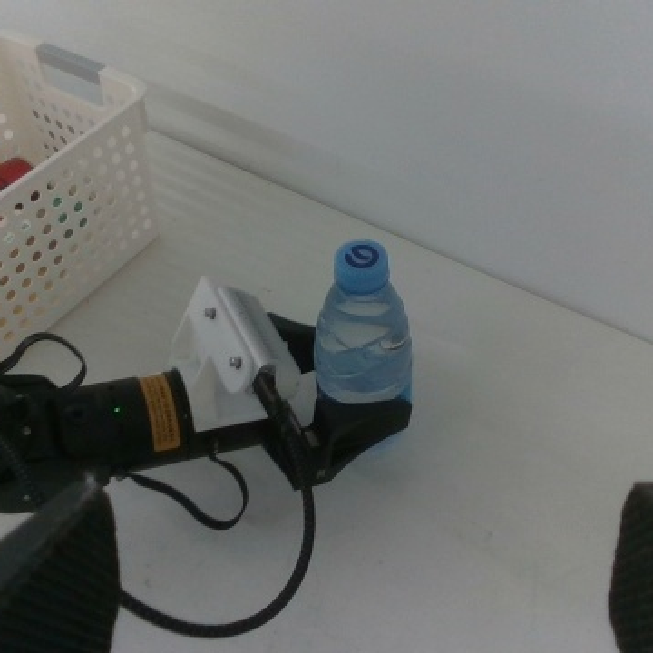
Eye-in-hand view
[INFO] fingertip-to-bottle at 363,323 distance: 36.5 cm
